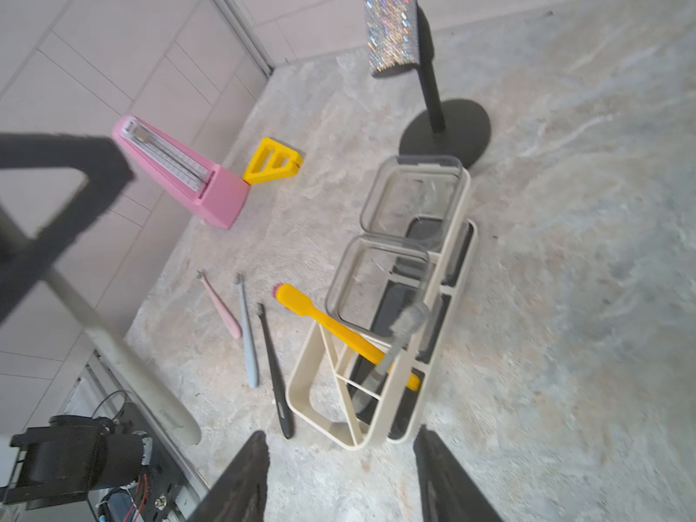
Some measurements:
gap fingertips the yellow toothbrush at (330, 326) (inches):
4.4
